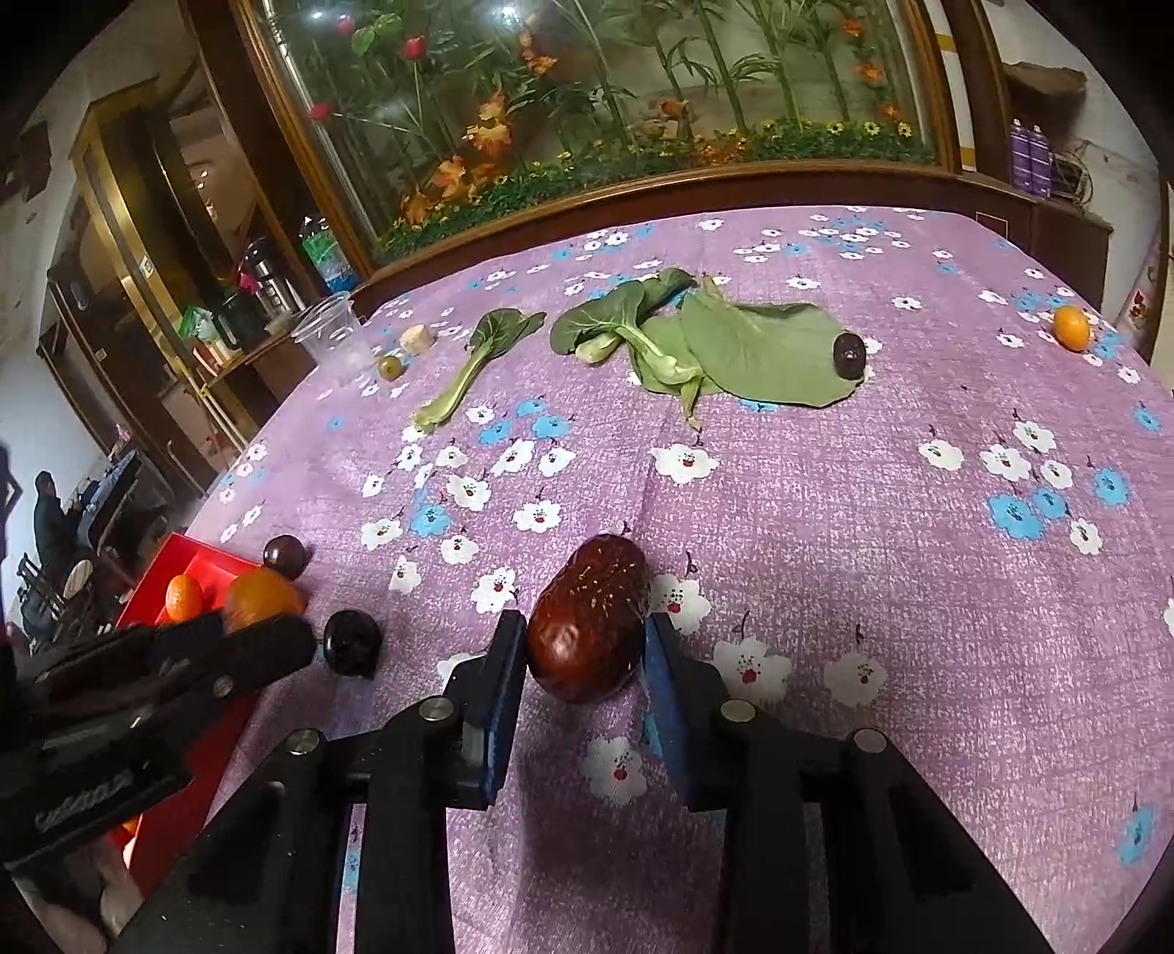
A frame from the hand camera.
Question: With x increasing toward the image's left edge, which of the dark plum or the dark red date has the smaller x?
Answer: The dark red date.

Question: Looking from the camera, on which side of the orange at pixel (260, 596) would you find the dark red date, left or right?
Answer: Right.

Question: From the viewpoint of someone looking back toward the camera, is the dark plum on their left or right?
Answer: Right.

